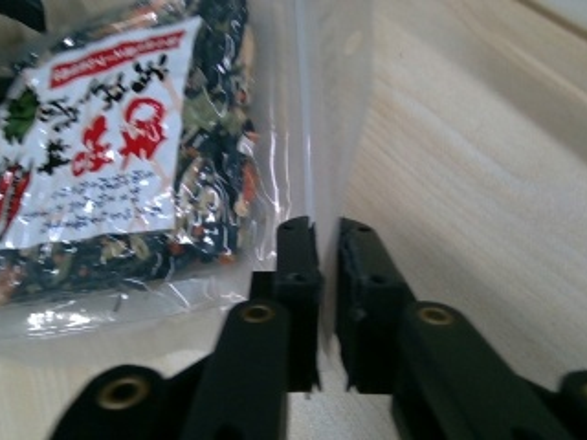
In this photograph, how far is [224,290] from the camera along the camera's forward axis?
0.446ft

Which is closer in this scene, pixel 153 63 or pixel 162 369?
pixel 162 369

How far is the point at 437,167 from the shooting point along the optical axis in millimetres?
125

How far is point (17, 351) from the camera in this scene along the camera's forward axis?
16.7 centimetres

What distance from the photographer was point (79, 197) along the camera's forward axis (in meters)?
0.157

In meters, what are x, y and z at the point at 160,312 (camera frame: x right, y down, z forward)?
(-0.049, 0.034, 0.145)

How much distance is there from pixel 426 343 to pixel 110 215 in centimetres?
12.6

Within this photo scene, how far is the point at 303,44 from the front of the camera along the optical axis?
0.161m

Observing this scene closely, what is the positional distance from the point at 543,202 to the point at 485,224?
0.053 feet

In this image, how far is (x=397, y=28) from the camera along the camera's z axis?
147 millimetres

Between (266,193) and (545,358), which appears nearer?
(545,358)

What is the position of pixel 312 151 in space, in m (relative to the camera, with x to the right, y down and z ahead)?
(0.007, -0.025, 0.143)

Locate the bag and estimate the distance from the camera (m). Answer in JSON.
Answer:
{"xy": [94, 138], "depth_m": 0.164}

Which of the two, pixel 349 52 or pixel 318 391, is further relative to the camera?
pixel 349 52

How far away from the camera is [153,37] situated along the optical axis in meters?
0.174

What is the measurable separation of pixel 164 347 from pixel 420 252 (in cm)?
9.4

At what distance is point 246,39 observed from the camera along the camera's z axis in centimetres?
15.9

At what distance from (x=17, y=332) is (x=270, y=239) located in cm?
12.4
